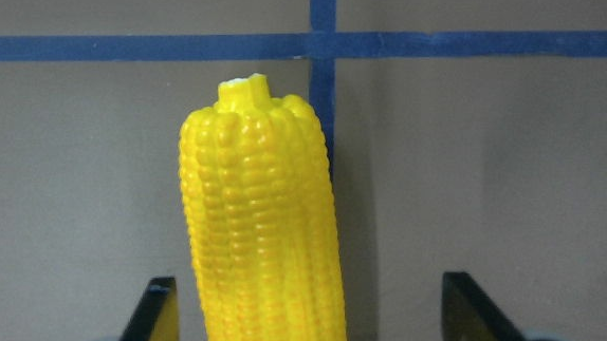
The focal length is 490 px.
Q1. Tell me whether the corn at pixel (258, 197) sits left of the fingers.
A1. yes

